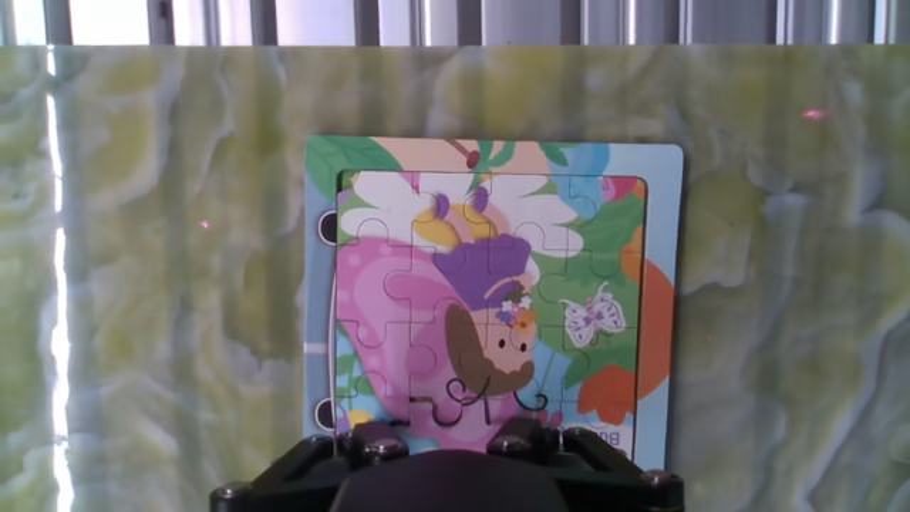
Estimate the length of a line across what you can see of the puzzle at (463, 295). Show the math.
Real size ≈ 14.8 cm
Edge pixels: (307, 290), (671, 302)
Size in pixels = √((671 − 307)² + (302 − 290)²) = 364 px
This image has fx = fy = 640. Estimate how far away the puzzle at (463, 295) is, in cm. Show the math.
Distance = focal length × real size / size in pixels = 640 × 14.8 / 364 = 26.0 cm
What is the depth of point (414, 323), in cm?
26.1
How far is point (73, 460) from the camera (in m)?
0.271
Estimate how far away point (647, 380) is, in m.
0.265
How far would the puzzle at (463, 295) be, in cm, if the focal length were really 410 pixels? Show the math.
Distance = focal length × real size / size in pixels = 410 × 14.8 / 364 = 16.7 cm
